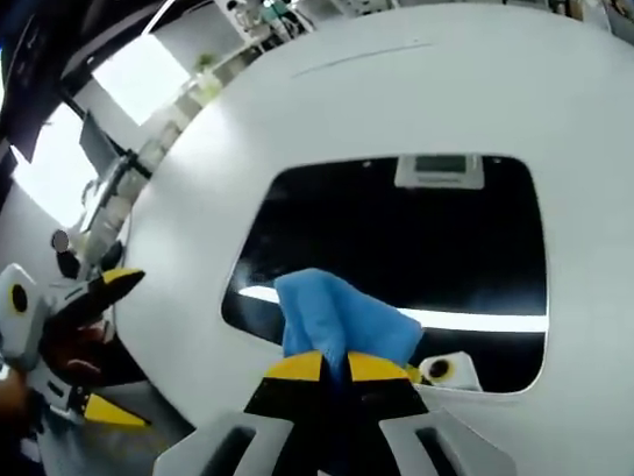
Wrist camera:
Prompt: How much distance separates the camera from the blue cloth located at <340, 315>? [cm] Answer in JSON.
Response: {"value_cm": 11.9}

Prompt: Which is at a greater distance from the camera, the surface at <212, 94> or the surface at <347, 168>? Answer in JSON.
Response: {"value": "surface at <212, 94>"}

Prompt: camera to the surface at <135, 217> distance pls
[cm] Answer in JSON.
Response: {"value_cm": 49.1}

